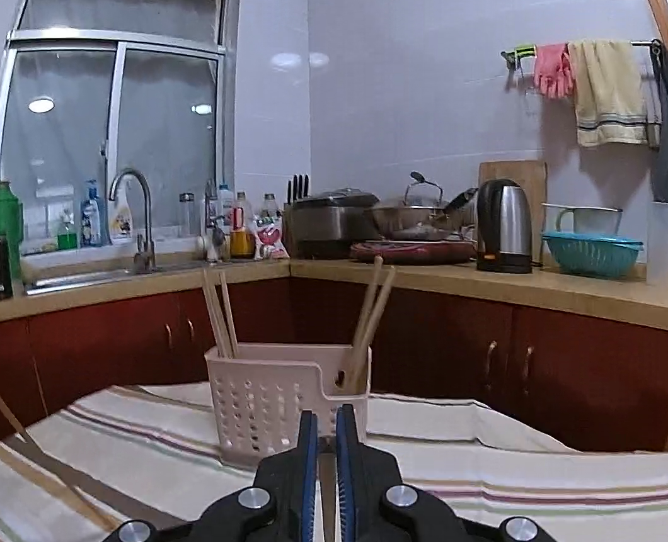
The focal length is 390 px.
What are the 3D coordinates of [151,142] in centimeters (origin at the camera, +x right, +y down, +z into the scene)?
(-83.4, -62.4, 159.5)

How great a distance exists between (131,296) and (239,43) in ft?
4.74

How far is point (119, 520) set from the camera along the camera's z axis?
299 millimetres

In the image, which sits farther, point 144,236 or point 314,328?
point 144,236

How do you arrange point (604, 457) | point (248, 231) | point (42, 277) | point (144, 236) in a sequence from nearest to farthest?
1. point (604, 457)
2. point (42, 277)
3. point (144, 236)
4. point (248, 231)

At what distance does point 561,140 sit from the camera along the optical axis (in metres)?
1.07

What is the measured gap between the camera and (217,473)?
409 mm

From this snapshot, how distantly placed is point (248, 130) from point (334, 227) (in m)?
0.81

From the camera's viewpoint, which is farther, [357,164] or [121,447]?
[357,164]

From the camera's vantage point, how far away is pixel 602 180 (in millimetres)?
980

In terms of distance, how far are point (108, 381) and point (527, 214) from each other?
112.8 centimetres

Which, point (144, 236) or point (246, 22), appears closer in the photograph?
point (144, 236)

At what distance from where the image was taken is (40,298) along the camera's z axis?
70.5 cm

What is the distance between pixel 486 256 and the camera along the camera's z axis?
2.924ft

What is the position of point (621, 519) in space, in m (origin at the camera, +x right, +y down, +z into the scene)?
(0.316, 0.249, 0.262)

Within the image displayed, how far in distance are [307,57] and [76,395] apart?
1.97 metres

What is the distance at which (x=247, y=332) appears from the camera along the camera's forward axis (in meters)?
1.12

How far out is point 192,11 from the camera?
167.5 centimetres

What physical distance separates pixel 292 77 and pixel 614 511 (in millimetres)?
2134

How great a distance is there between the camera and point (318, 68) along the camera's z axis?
1903 millimetres

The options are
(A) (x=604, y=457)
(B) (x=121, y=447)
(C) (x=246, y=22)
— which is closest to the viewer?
(A) (x=604, y=457)

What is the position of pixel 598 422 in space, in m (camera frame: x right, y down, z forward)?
(0.504, 0.265, 0.563)

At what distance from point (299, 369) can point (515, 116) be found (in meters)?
1.23
